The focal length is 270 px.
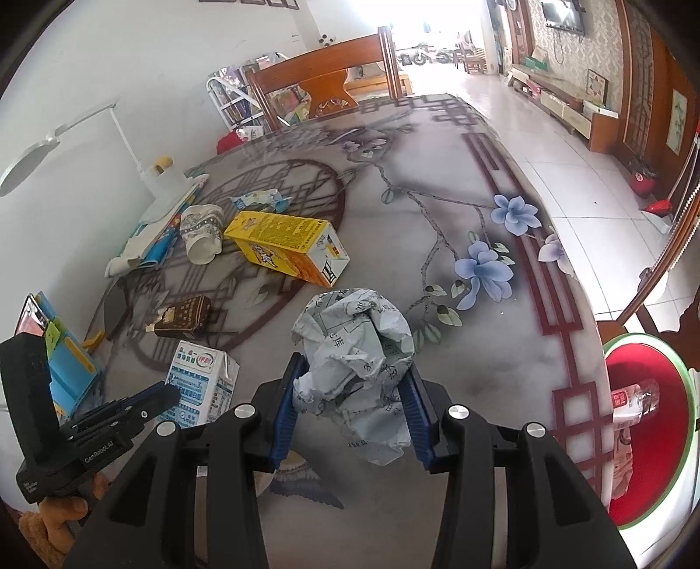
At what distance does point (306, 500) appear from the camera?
15.1 centimetres

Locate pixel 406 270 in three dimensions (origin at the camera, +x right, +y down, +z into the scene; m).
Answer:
(0.051, -0.022, 0.239)

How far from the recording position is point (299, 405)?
9.6cm

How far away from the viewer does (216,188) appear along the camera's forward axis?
517mm

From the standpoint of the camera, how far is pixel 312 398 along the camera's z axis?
96 millimetres

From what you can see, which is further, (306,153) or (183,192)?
(183,192)

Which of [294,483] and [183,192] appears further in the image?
[183,192]

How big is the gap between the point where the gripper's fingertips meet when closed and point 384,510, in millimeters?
108

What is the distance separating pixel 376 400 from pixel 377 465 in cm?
9.3

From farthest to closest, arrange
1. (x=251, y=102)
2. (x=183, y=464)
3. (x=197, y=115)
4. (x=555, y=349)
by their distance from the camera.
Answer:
(x=251, y=102) > (x=197, y=115) > (x=555, y=349) > (x=183, y=464)

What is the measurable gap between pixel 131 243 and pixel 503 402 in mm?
753

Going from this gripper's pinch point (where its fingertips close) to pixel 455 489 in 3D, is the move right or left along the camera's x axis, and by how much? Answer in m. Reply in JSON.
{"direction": "right", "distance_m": 0.023}

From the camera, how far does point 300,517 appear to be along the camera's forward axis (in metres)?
0.144

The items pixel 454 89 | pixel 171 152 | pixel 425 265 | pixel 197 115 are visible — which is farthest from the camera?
pixel 454 89

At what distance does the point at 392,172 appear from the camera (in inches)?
13.28

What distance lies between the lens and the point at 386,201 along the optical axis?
30.3cm

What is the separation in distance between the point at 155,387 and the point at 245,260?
19.6 cm

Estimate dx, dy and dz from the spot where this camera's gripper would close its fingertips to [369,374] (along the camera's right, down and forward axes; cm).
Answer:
(0.6, -0.7, -3.1)

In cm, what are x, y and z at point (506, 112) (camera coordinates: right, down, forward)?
(156.7, -183.3, 190.1)

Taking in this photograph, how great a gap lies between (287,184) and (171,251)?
257 mm

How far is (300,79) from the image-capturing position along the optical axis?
552mm

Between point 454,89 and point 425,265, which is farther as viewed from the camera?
point 454,89

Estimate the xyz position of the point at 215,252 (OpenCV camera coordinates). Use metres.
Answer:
(-0.189, -0.060, 0.341)

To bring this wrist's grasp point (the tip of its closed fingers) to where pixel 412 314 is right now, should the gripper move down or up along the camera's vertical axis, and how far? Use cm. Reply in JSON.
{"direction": "up", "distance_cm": 2.1}

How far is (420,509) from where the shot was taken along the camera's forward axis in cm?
12.9

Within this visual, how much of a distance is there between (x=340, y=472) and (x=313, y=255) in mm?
167
